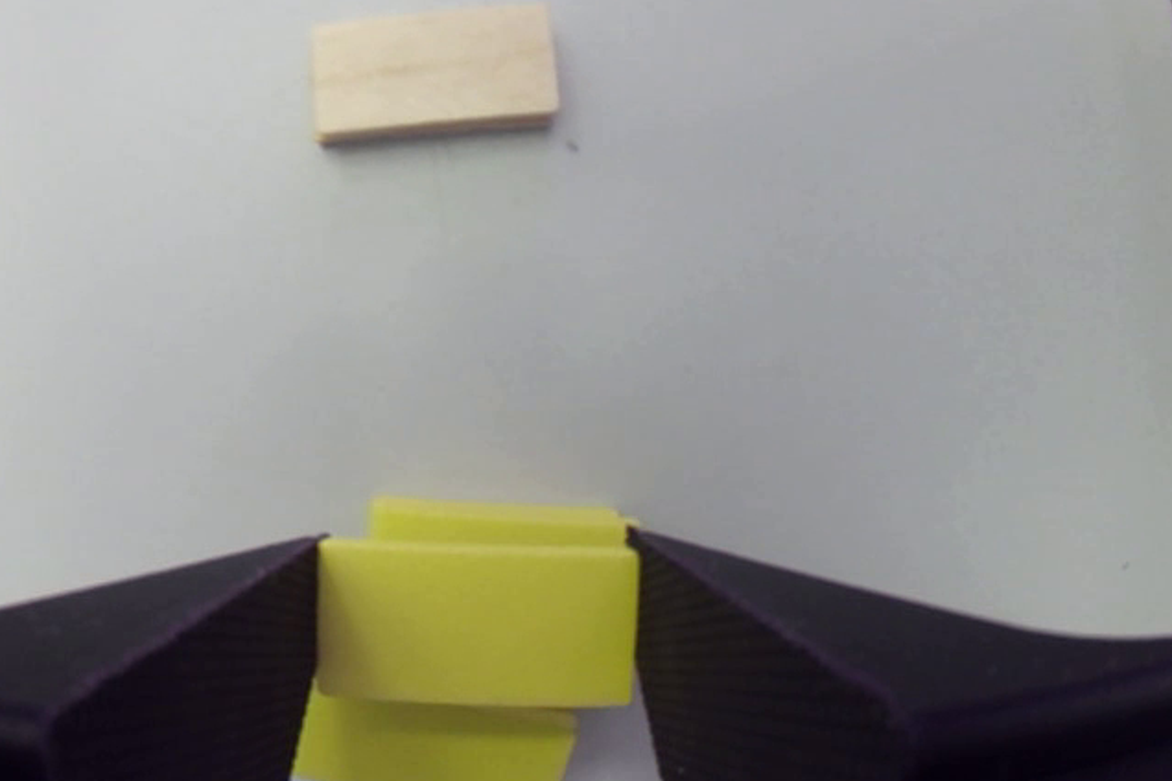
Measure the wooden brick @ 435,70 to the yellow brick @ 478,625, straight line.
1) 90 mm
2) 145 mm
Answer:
1
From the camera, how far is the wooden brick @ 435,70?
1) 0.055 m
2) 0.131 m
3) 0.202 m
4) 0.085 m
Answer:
2
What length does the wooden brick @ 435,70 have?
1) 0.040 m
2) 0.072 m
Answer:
1
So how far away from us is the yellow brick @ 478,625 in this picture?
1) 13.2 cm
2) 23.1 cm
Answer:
1
